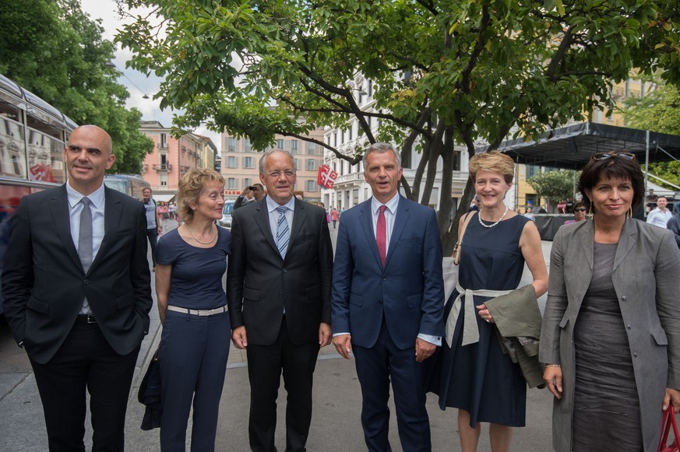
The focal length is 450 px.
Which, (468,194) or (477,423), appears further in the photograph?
(468,194)

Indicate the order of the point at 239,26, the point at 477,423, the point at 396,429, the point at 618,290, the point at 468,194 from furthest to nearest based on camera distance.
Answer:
1. the point at 468,194
2. the point at 239,26
3. the point at 396,429
4. the point at 477,423
5. the point at 618,290

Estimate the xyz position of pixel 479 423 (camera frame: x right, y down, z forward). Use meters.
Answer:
(0.81, 1.15, 2.65)

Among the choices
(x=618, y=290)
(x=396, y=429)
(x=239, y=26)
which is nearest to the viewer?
(x=618, y=290)

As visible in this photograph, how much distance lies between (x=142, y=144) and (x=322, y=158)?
40.5m

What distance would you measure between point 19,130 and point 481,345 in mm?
6558

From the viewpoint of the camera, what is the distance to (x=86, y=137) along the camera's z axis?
233cm

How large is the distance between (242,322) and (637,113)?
3248 cm

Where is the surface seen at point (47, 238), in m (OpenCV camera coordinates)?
(-1.45, 0.06, 2.25)

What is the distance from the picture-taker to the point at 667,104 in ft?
85.8

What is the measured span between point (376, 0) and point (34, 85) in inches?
618

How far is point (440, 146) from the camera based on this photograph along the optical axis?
6809 millimetres

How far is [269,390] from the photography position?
2.97m

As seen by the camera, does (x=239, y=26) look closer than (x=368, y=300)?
No

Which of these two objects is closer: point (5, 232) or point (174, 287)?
point (174, 287)

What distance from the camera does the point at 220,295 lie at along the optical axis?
9.19ft

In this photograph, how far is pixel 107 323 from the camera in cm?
235

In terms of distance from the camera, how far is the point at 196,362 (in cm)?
268

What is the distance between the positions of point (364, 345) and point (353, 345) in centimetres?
10

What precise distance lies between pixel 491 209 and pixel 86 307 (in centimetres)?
230

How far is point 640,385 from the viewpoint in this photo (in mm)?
2064

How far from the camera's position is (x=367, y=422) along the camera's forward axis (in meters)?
2.88

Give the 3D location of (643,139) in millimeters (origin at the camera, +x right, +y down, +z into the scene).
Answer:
(10250, -2917, 15328)
